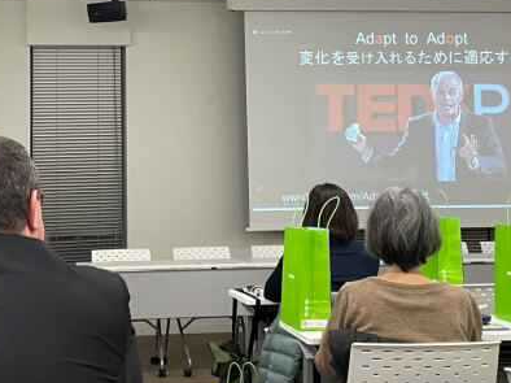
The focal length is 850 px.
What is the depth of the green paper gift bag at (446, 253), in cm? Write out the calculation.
Edge pixels: (442, 216), (442, 281)
Physical span ≈ 31.8 cm
Apparent span = 281 - 216 = 65 px
Distance = focal length · physical span / apparent span = 850 · 31.8 / 65 = 415.8 cm
